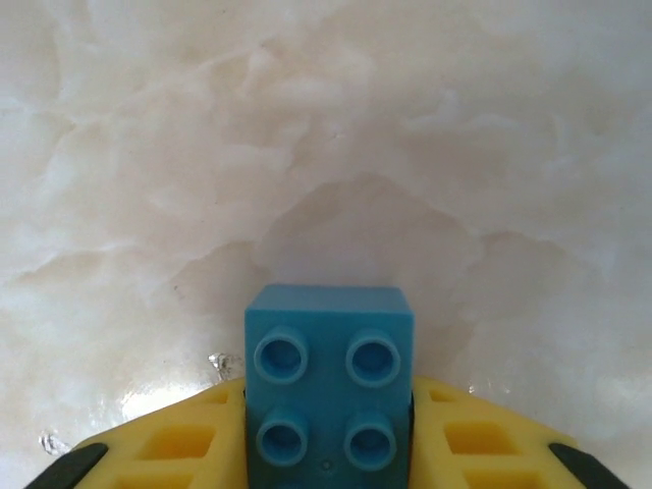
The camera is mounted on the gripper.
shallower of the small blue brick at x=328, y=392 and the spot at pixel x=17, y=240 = small blue brick at x=328, y=392
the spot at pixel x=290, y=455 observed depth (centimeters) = 7.3
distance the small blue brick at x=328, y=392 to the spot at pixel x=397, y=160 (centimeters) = 5.0
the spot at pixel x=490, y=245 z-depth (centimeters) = 8.9
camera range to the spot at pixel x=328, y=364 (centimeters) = 7.4
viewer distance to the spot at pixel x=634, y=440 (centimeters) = 9.3
